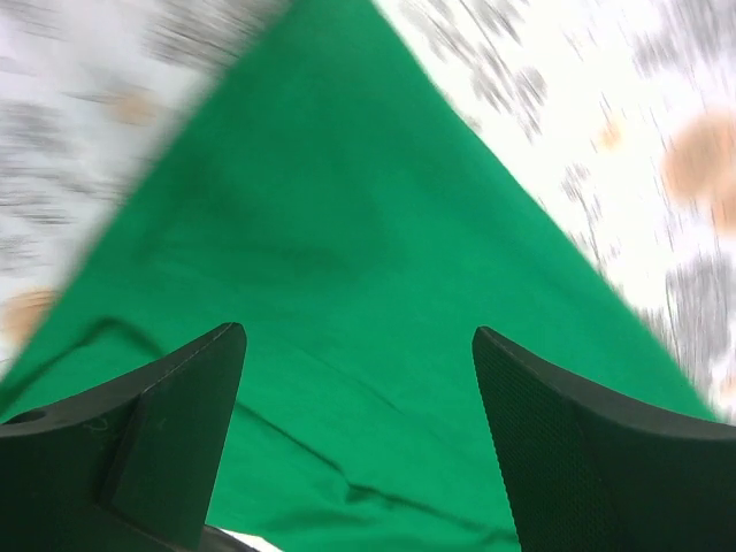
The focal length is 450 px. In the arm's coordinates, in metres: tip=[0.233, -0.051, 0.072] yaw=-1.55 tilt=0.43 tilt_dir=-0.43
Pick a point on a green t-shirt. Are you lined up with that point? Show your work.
Green t-shirt: pixel (326, 212)
Spot straight below the gripper: (330, 258)
Error right in the picture ~ -0.002 m
Error up in the picture ~ 0.022 m
Picture right, in the arm's axes = (cos(yaw), sin(yaw)) = (cos(-1.55), sin(-1.55)) = (0.021, -1.000)
Picture up, in the arm's axes = (-sin(yaw), cos(yaw)) = (1.000, 0.021)
Move = error right * picture right + error up * picture up = -0.002 * (0.021, -1.000) + 0.022 * (1.000, 0.021) = (0.022, 0.002) m
New position = tip + move = (0.233, -0.051) + (0.022, 0.002) = (0.255, -0.049) m
Distance to move = sqrt(0.022**2 + 0.002**2) = 0.022 m
Lined up (within 0.02 m)? 0.022 >= 0.02, so no
